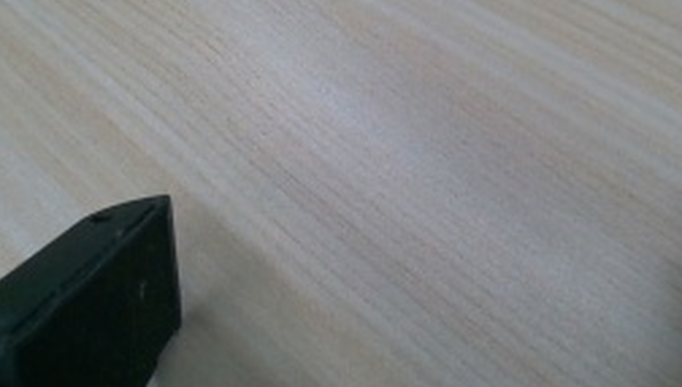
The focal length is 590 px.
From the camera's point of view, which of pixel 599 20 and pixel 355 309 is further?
pixel 599 20

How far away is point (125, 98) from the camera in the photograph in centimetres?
12.3

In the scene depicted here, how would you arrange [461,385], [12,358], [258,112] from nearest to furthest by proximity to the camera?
1. [12,358]
2. [461,385]
3. [258,112]

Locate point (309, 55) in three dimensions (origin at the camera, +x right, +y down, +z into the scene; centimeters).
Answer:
(-0.6, -2.9, 12.4)

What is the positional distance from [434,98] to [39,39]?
0.086m

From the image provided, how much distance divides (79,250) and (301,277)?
43 millimetres

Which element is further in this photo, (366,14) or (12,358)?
(366,14)

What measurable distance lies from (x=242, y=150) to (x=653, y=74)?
3.36 inches

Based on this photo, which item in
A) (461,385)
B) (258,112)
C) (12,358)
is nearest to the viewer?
(12,358)

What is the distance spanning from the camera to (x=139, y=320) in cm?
7.4

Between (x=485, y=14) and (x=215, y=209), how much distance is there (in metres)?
0.071

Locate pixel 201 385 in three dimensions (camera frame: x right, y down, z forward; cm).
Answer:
(-2.2, 3.1, 9.7)

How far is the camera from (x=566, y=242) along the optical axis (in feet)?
0.334

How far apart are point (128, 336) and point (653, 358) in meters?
0.079

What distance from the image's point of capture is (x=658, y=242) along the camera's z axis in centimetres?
10.0

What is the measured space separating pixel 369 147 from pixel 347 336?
1.42 inches

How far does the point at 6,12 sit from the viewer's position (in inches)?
5.35

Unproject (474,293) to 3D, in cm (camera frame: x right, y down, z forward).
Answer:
(2.3, 1.7, 9.9)

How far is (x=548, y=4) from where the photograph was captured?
12.6 centimetres

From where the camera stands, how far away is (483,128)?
0.371ft

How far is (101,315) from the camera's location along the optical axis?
0.065 metres

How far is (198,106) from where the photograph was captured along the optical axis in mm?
120
